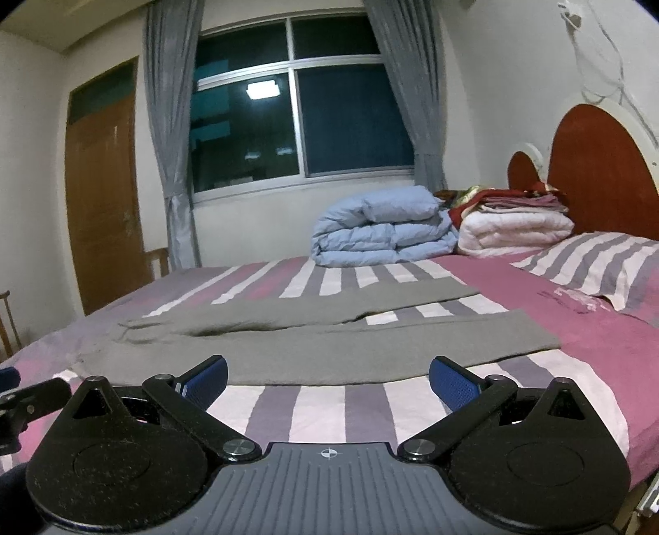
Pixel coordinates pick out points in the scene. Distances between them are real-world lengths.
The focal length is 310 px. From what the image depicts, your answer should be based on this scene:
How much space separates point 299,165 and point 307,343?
170.7 centimetres

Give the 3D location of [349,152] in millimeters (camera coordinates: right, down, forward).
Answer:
(128, -895, 1928)

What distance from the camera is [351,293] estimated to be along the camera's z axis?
72.6 cm

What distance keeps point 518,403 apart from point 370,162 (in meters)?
2.069

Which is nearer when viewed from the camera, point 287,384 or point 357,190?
point 287,384

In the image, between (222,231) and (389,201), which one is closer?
(389,201)

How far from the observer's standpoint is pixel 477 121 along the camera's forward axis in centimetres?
169.8

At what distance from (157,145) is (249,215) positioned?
0.840 metres

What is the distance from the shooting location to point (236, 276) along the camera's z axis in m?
1.189

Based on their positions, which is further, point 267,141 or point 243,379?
point 267,141

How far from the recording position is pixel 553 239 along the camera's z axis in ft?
3.164

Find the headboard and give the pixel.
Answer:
(597, 164)

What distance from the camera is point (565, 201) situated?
96.3cm

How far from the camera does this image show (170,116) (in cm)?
164.6

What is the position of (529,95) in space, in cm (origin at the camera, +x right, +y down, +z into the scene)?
(98.7, -93.8, 105.9)

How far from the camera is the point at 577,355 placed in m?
0.312

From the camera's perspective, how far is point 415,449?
0.056m

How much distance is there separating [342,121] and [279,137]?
1.446 ft
